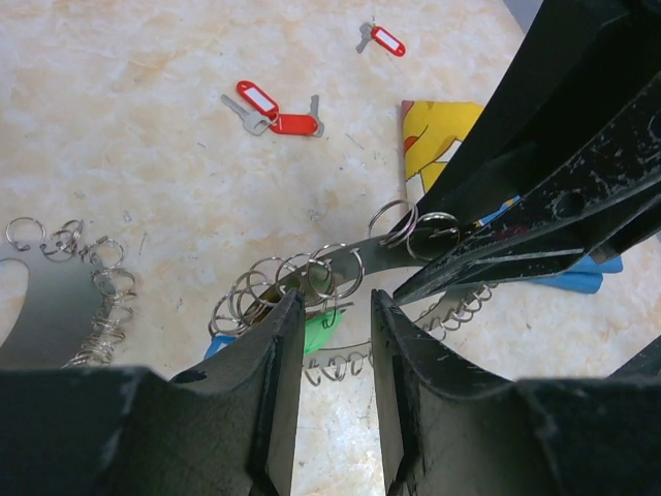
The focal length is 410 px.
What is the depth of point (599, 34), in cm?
10.8
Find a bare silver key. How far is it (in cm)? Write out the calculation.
Pixel: (255, 123)
Opposite edges: (221, 100), (265, 129)
Span in pixels = √((265 − 221)² + (129 − 100)²) = 53 px
Real span ≈ 5.0 cm
Distance = focal length × real span / span in pixels = 410 × 5.0 / 53 = 38.7 cm
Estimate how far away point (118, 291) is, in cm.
29.2
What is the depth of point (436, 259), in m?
0.16
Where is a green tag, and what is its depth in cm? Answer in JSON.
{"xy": [320, 331], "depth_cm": 17.6}
